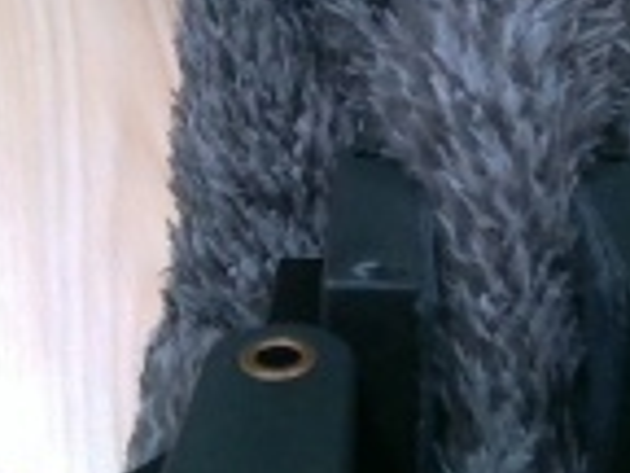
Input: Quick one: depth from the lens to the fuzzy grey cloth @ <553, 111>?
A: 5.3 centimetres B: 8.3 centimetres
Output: B
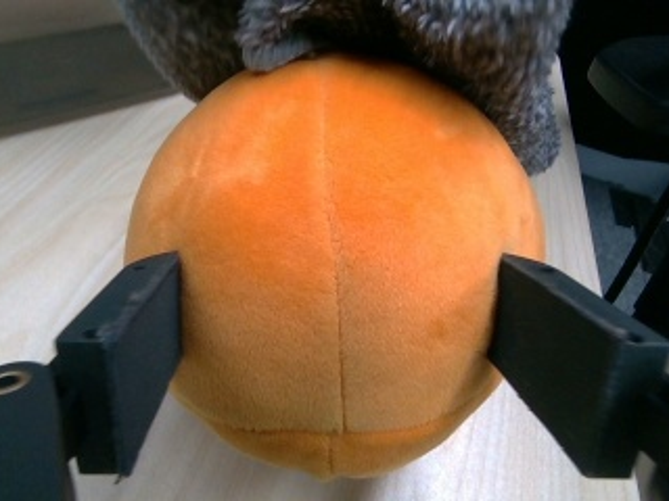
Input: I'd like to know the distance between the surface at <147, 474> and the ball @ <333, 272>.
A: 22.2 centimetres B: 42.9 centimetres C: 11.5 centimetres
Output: C
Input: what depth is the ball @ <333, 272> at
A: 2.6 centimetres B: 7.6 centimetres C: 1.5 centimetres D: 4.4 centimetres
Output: B
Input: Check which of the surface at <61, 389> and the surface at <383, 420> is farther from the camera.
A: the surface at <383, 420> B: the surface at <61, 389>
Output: A
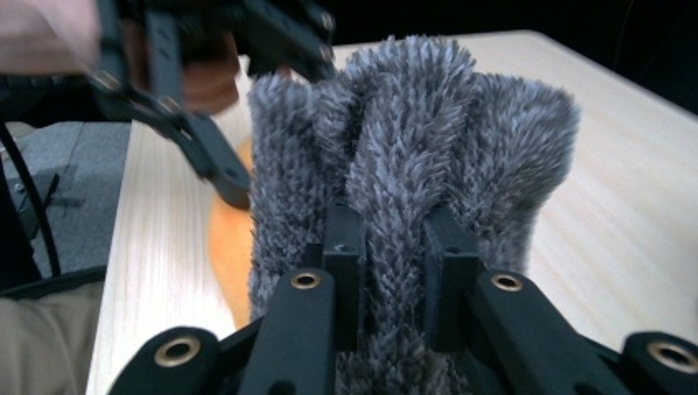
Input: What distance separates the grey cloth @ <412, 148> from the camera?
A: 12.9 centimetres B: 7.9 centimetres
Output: B
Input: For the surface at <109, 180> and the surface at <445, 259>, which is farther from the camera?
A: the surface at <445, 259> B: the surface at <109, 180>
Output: B
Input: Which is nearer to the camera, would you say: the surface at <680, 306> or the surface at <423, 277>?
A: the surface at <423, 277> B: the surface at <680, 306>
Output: A
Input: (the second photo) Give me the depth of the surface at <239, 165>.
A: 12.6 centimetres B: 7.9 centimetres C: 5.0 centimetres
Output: B
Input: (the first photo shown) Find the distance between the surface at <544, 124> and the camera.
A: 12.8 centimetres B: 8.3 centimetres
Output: B
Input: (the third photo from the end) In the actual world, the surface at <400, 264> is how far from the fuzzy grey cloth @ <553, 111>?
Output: 2.1 centimetres
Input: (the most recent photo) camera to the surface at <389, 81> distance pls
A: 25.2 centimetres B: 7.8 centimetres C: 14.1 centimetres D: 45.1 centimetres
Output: B
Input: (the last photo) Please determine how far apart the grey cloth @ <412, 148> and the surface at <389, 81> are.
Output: 1.6 centimetres
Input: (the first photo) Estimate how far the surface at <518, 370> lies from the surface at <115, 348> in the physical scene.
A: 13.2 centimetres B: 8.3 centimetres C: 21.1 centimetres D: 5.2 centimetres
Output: A
